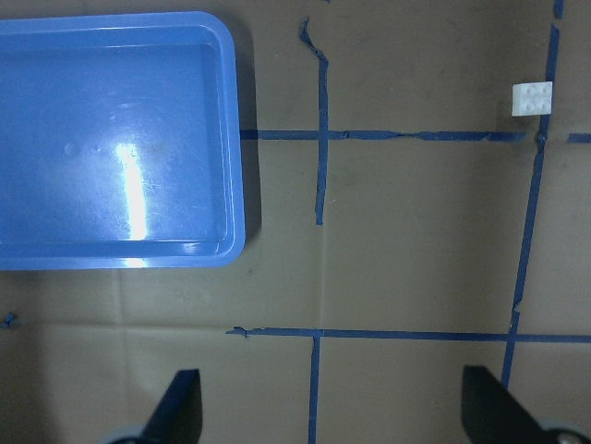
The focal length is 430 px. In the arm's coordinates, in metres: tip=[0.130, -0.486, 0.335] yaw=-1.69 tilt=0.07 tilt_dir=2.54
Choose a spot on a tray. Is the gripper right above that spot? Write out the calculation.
Tray: at (122, 170)
Spot straight below the gripper: (318, 220)
Gap right in the image ≈ -0.222 m
Gap up in the image ≈ 0.062 m
Image right, in the arm's axes = (cos(yaw), sin(yaw)) = (cos(-1.69), sin(-1.69)) = (-0.119, -0.993)
Image up, in the arm's axes = (-sin(yaw), cos(yaw)) = (0.993, -0.119)
Move = gap right * image right + gap up * image up = -0.222 * (-0.119, -0.993) + 0.062 * (0.993, -0.119) = (0.088, 0.213) m
Goal = tip + move = (0.130, -0.486) + (0.088, 0.213) = (0.218, -0.273) m
Length of the move = sqrt(0.088^2 + 0.213^2) = 0.230 m
Lined up (within 0.02 m)? 0.230 >= 0.02, so no
